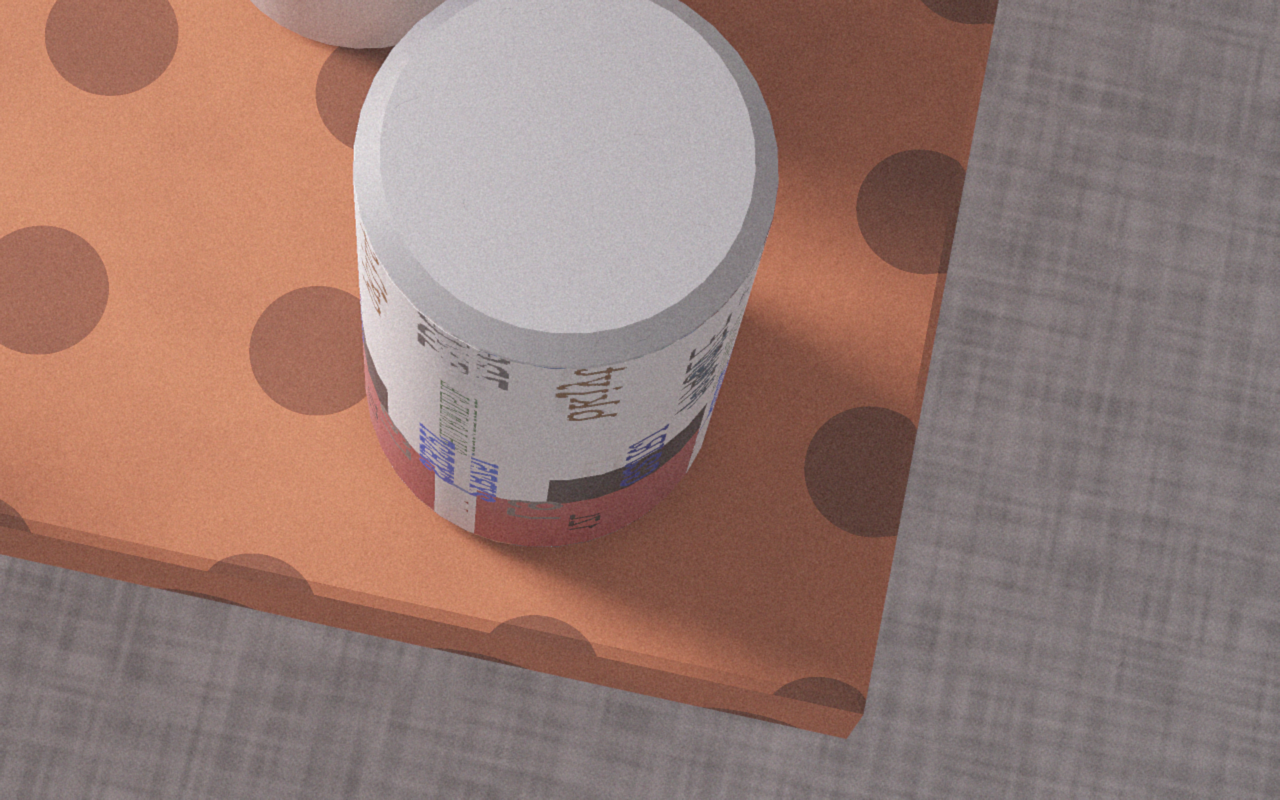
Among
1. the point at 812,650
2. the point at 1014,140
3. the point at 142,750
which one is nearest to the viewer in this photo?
the point at 812,650

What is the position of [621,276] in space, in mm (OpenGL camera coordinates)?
(-3, 19, -482)

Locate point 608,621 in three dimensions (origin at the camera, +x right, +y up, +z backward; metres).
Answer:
(-0.006, -0.041, -0.591)

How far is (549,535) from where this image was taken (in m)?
0.582

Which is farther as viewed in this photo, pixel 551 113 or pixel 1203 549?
pixel 1203 549

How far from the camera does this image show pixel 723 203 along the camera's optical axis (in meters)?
0.486

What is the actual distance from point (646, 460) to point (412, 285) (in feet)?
0.268

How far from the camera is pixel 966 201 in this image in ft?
4.771

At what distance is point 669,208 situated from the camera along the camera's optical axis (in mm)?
486

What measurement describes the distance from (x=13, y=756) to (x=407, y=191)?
3.013 ft

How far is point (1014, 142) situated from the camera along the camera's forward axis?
1464 millimetres

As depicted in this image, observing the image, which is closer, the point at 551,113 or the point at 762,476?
the point at 551,113

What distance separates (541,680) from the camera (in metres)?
1.377

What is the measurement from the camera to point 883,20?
24.81 inches

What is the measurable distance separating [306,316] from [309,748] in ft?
2.557

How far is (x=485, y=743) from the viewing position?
4.488 ft

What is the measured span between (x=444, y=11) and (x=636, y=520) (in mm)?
136

